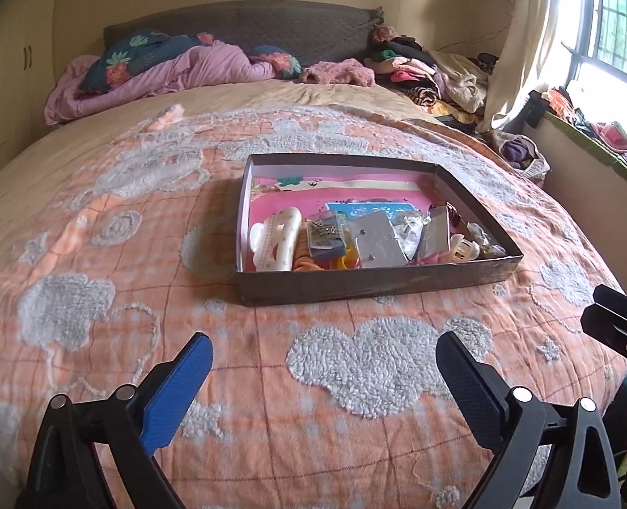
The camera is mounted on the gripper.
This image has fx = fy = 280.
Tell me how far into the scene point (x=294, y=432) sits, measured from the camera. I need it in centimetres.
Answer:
15.3 cm.
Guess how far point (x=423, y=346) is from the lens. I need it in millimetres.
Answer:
211 mm.
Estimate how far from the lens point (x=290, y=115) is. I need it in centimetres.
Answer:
66.5 cm.
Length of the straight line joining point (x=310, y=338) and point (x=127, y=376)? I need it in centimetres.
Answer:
15.1 cm.
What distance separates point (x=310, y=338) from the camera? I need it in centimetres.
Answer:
20.7 cm.
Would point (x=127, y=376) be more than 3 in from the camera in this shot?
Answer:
Yes.
